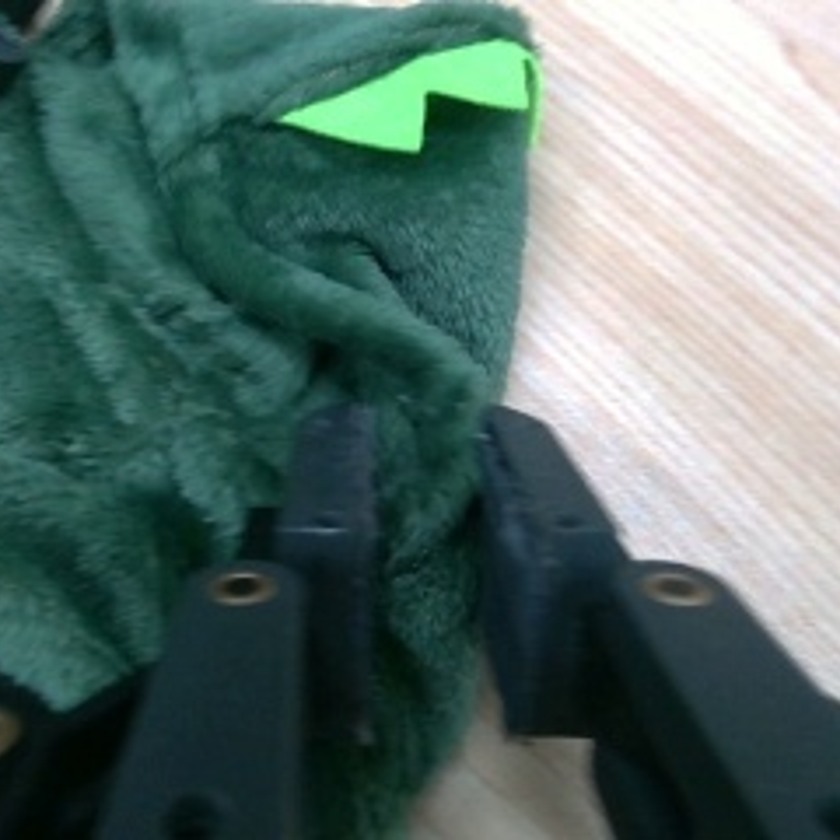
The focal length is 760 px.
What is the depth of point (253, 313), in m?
0.099
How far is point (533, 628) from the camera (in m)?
0.071
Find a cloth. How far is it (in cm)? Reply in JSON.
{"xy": [120, 271], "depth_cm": 10.4}
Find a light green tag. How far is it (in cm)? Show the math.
Pixel: (484, 75)
Edges: (281, 118), (542, 86)
Span in the image = sqrt((542 - 281)**2 + (118 - 86)**2) = 263 px
Physical span ~ 3.6 cm
Depth = focal length * physical span / span in the image = 760 * 3.6 / 263 = 10.4 cm
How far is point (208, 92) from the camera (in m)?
0.110
